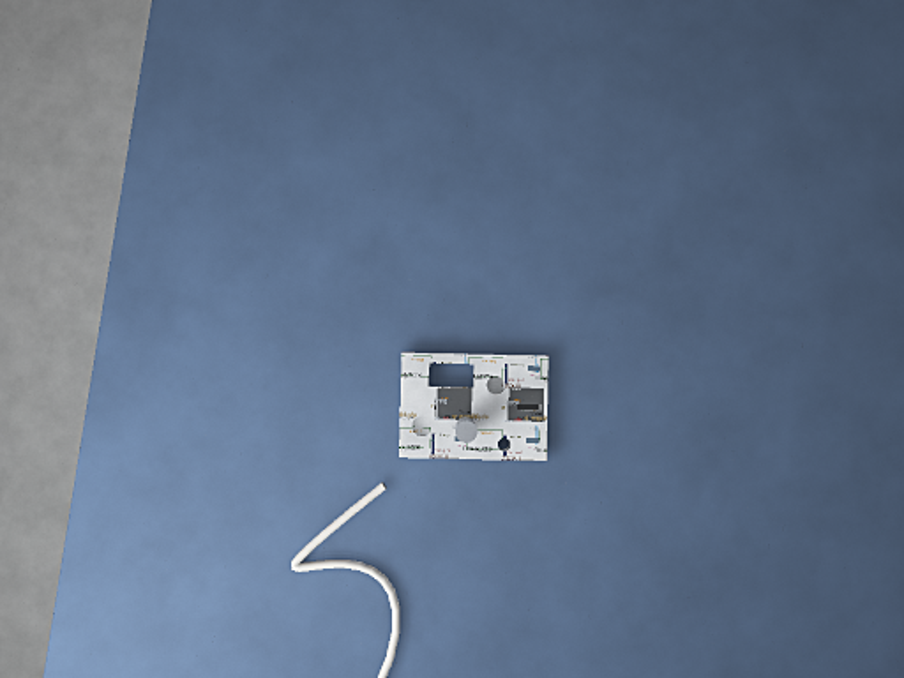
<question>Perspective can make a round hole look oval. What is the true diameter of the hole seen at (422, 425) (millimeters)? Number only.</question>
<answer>17</answer>
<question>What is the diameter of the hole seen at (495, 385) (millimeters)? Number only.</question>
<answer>15</answer>
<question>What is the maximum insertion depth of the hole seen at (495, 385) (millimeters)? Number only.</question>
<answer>9</answer>
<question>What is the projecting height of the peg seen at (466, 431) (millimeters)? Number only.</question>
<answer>32</answer>
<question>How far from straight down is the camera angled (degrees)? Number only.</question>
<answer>3</answer>
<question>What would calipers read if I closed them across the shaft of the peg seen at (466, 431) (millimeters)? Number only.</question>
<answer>17</answer>
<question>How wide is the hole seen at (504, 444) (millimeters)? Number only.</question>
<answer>11</answer>
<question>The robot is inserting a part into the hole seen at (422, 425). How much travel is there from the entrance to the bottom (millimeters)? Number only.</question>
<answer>5</answer>
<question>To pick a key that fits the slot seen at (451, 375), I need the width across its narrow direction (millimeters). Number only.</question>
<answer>20</answer>
